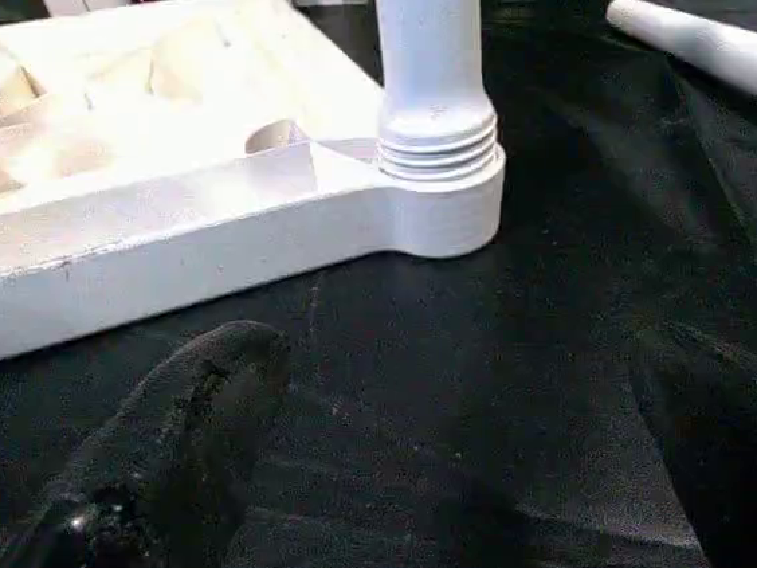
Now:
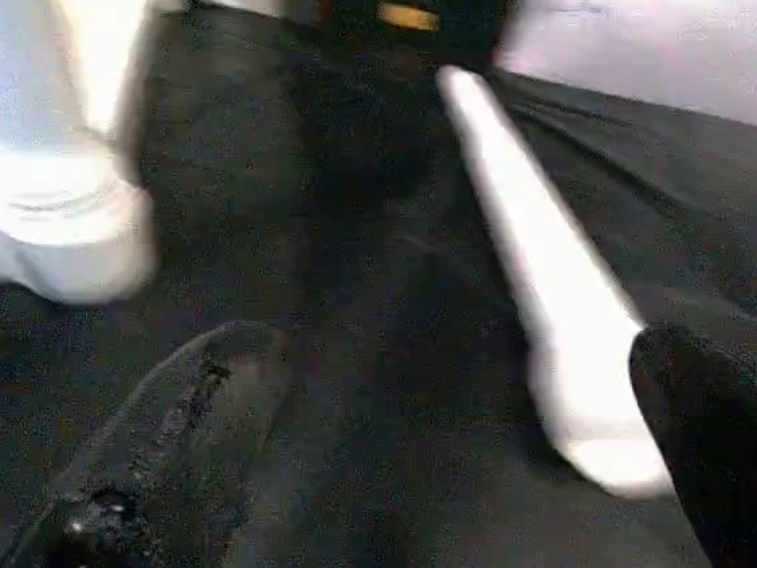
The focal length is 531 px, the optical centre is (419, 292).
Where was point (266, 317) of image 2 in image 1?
[712, 255]
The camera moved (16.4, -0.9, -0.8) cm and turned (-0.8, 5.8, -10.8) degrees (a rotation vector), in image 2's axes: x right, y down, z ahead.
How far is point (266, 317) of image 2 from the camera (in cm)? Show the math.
In image 1: (712, 255)
Lens distortion: small
Corrected for the turn = (712, 255) rotated by (0.8, -5.8, 10.8) degrees = (648, 298)
Shift in x = 648 − 266 = 382 px
Pixels from centre = 648 − 419 = 229 px
Depth = (focal length × move right − pixels from centre × move ahead) ÷ shift = (531 × 16.4 − 229 × (-0.8)) ÷ 382 = (8708.4 − (-183.2)) ÷ 382 = 8891.6 ÷ 382 = 23.3 cm
